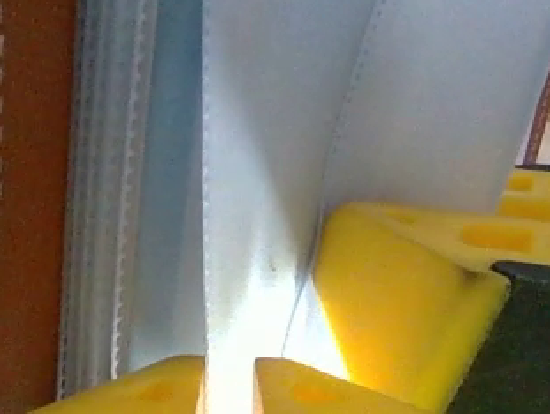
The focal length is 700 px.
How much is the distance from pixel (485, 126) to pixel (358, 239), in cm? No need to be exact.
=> 3 cm or so.
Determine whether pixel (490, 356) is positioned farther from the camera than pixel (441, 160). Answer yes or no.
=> no
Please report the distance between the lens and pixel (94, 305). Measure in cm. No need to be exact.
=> About 8 cm from the camera.
